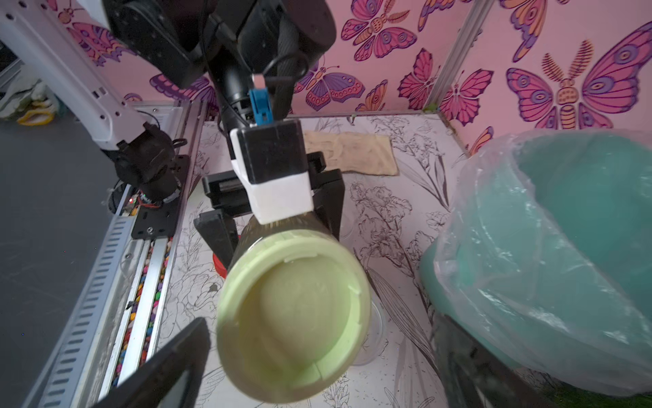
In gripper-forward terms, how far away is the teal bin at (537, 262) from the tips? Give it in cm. 9.2
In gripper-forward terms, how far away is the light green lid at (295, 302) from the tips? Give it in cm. 1.7
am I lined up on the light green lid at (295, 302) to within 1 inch Yes
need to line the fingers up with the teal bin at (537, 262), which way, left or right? right
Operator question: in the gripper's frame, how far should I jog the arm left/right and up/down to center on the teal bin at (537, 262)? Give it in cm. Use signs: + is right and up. [18.5, -4.4]
